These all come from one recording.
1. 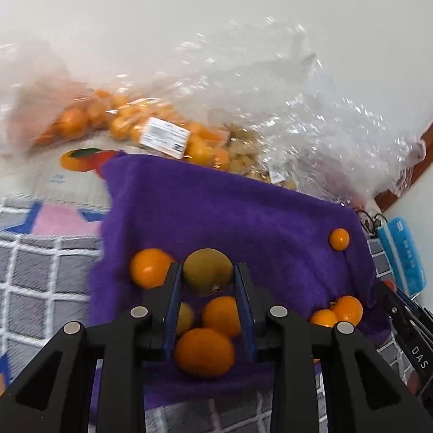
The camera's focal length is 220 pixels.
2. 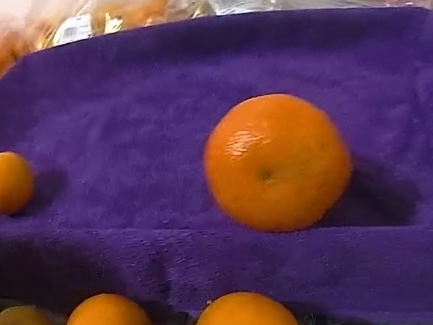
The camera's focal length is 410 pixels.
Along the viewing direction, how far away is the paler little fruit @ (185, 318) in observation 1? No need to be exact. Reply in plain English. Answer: It's roughly 15cm from the lens.
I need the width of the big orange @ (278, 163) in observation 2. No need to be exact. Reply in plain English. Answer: 4cm, roughly.
